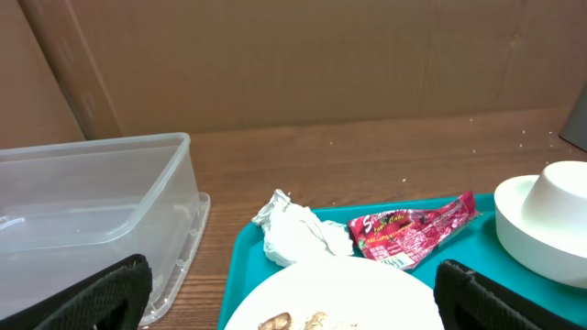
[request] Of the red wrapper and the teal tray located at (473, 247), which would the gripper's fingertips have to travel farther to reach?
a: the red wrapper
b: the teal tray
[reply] b
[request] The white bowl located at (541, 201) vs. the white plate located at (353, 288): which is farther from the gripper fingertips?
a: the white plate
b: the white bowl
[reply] b
